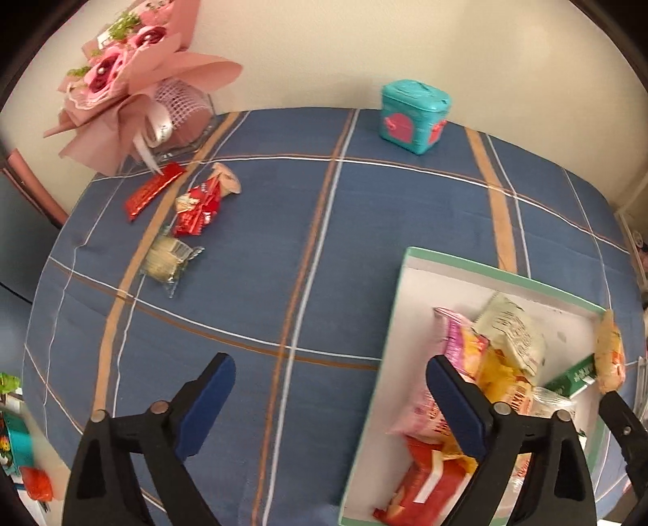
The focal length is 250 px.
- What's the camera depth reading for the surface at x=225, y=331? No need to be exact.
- 21cm
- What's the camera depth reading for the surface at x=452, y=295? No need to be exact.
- 21cm
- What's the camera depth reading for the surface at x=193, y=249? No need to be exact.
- 24cm
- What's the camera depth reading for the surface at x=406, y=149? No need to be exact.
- 30cm
